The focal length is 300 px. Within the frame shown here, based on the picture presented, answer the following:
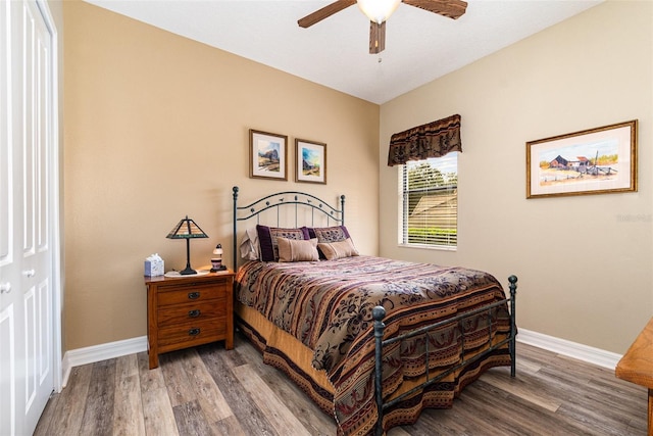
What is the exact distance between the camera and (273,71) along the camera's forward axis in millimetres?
3510

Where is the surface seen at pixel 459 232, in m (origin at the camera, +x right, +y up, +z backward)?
(1.55, -0.17, -3.50)

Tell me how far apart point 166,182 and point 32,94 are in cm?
125

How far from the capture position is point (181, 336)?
2.41 metres

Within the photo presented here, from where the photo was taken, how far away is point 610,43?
2.42 meters

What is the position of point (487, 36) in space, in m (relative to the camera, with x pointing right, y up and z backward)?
(1.54, 1.74, -2.89)

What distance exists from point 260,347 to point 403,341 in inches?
53.4

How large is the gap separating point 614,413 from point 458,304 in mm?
1059

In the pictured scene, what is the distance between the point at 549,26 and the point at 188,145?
11.6 feet

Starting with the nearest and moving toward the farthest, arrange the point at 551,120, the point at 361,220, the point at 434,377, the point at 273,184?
the point at 434,377 < the point at 551,120 < the point at 273,184 < the point at 361,220

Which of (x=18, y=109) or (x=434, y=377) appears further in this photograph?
(x=434, y=377)

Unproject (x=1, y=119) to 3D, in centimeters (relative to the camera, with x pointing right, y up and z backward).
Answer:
(-128, 39, -119)

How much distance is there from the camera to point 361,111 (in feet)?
14.3

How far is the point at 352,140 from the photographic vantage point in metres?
4.23

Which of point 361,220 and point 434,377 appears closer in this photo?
point 434,377

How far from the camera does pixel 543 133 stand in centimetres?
281

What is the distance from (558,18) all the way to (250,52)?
2901mm

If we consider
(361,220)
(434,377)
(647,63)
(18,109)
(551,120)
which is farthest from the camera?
(361,220)

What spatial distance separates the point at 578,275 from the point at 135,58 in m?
4.32

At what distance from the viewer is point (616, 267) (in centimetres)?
240

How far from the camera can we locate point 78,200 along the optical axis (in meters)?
2.42

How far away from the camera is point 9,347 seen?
1254 mm

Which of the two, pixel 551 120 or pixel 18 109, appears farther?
pixel 551 120
